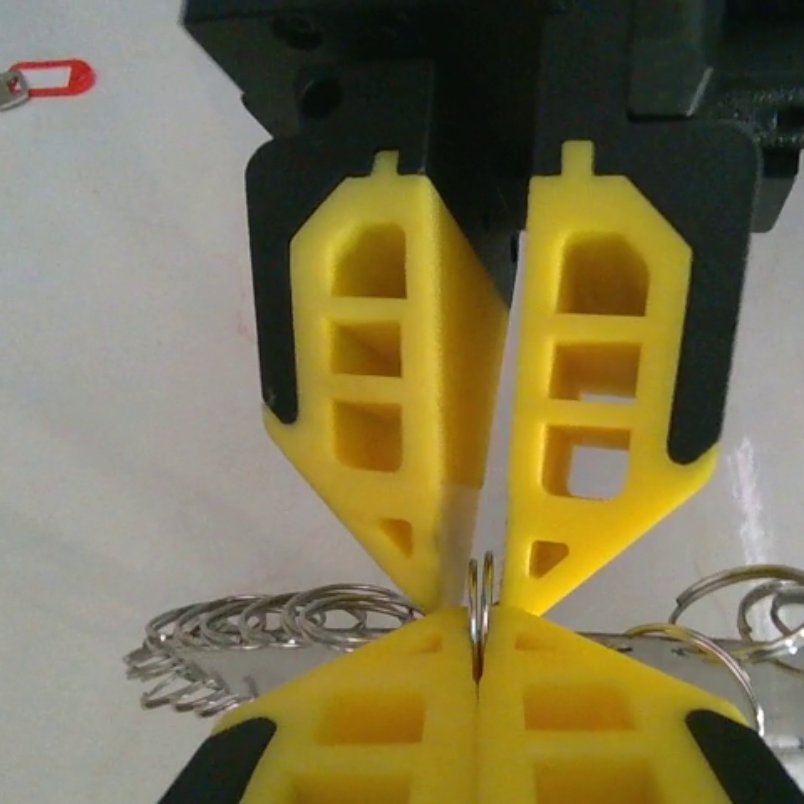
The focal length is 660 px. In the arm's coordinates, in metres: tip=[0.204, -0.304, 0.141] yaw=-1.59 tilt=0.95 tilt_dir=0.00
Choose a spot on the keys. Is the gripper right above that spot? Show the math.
Keys: at (10, 86)
Where the gripper would land: (497, 710)
Gap right in the image ≈ -0.251 m
Gap up in the image ≈ 0.302 m
Image right, in the arm's axes = (cos(yaw), sin(yaw)) = (cos(-1.59), sin(-1.59)) = (-0.019, -1.000)
Image up, in the arm's axes = (-sin(yaw), cos(yaw)) = (1.000, -0.019)
Move = gap right * image right + gap up * image up = -0.251 * (-0.019, -1.000) + 0.302 * (1.000, -0.019) = (0.307, 0.245) m
Target = tip + move = (0.204, -0.304) + (0.307, 0.245) = (0.511, -0.059) m
Length of the move = sqrt(0.307^2 + 0.245^2) = 0.393 m
Lined up (within 0.02 m)? 0.393 >= 0.02, so no
